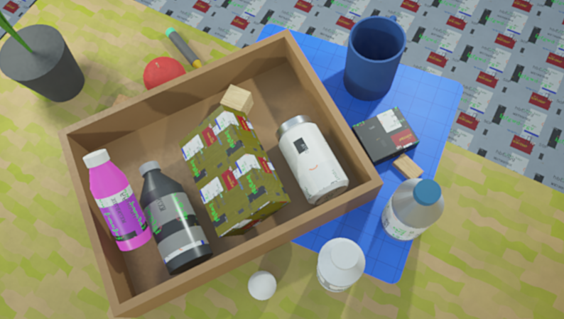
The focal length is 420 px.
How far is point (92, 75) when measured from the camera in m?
0.77

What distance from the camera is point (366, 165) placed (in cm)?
59.1

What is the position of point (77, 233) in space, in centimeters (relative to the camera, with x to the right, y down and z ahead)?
(-32.4, 11.7, 65.8)

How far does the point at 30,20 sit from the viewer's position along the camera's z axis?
82.4 centimetres

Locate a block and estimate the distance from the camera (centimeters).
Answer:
(407, 167), 65.2 centimeters

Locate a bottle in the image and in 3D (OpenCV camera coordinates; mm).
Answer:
(116,202), at (-217, 56, 546)

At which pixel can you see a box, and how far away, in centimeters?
(385,136), 65.7 centimeters

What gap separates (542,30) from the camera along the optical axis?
63.95 inches

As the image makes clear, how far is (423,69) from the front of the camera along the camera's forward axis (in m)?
1.59

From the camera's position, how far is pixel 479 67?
158.2cm

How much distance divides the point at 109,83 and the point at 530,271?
748 mm

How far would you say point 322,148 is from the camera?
61.5 cm

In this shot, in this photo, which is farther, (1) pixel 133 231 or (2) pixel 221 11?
(2) pixel 221 11

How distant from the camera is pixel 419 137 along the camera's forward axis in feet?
2.24

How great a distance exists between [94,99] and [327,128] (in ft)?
1.38

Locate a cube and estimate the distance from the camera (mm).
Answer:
[238, 99], 682 mm

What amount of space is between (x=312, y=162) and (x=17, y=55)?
50.8 cm

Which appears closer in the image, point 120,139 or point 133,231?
point 133,231

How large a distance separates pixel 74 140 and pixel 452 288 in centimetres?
61.5

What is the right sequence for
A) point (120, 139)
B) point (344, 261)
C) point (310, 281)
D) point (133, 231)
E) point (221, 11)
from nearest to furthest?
1. point (344, 261)
2. point (133, 231)
3. point (310, 281)
4. point (120, 139)
5. point (221, 11)

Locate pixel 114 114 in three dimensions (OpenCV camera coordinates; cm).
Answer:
(-26.3, -7.1, 65.0)
